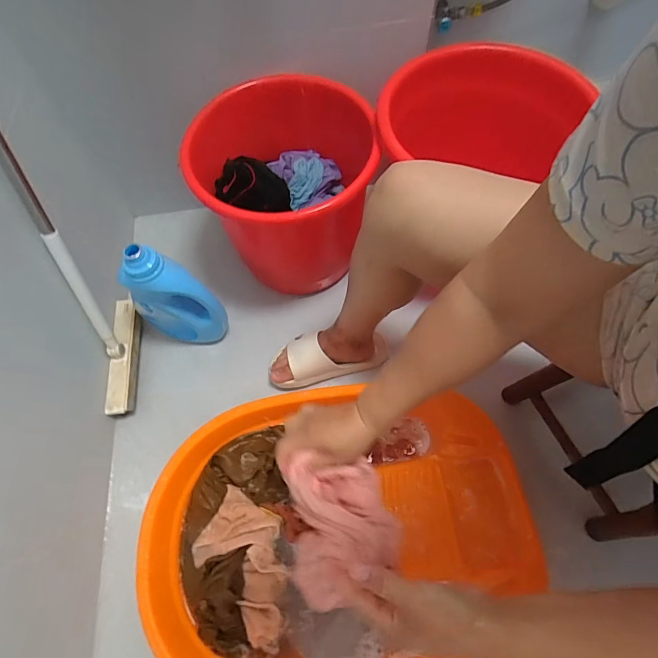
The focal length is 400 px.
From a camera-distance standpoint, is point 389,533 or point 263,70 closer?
point 389,533

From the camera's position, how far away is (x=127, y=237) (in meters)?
1.061

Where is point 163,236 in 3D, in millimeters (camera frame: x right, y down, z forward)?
(-455, -255, 1106)

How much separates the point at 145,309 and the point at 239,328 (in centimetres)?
19.9

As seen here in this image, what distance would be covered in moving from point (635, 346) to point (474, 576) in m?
0.367

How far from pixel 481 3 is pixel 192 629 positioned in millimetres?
1194

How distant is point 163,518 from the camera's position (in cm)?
59.4

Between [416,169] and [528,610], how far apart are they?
1.345 ft

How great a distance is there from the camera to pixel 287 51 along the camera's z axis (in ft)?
2.460

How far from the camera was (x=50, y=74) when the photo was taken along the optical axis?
69.9 cm

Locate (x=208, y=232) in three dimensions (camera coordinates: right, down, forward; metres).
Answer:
(-0.343, -0.275, 1.138)

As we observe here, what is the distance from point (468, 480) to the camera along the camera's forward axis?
597mm

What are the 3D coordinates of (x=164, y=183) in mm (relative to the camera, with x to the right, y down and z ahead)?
(-402, -355, 979)

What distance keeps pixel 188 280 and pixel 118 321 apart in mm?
270

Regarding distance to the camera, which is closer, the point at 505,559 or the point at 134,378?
the point at 505,559

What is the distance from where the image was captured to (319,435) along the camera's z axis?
477mm

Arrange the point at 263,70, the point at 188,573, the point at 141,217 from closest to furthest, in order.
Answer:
the point at 188,573 → the point at 263,70 → the point at 141,217

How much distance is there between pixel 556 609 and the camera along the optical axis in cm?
30.6

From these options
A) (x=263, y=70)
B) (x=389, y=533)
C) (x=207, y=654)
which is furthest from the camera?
(x=263, y=70)

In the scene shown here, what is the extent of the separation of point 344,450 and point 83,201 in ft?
2.894

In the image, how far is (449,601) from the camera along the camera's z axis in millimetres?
323

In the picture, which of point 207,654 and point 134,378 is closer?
point 207,654

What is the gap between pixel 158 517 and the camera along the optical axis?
1.937ft
